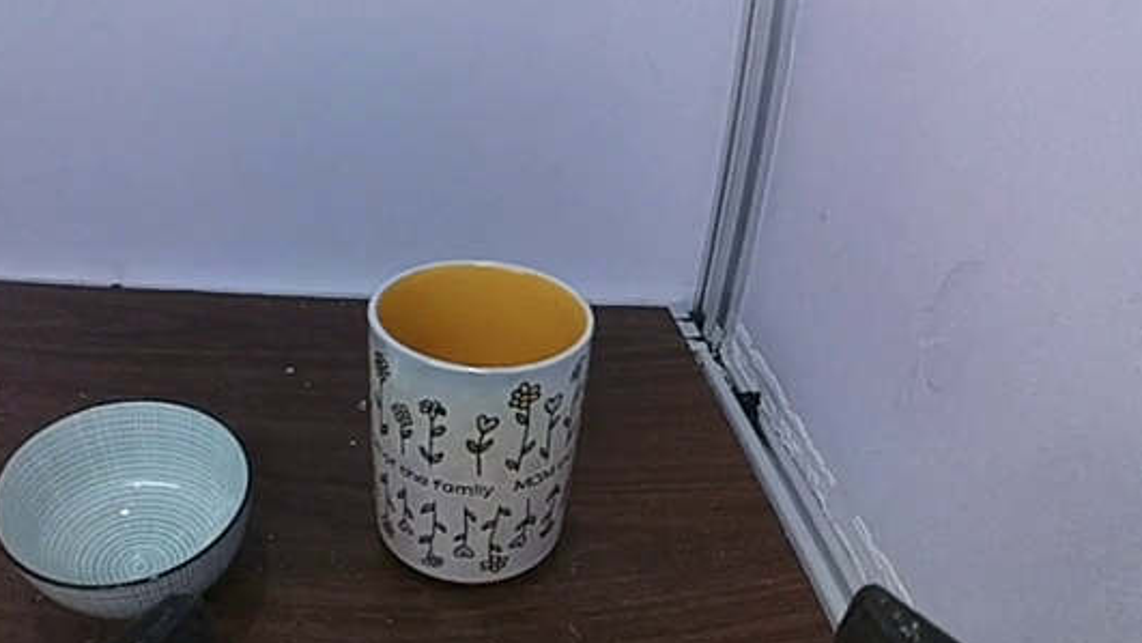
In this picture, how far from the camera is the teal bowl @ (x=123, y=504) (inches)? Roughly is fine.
11
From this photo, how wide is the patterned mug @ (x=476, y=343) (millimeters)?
79
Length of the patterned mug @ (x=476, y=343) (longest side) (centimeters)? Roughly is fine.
14
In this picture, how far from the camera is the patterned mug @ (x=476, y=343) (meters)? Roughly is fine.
0.32
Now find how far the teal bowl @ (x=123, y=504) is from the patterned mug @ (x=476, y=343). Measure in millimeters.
182
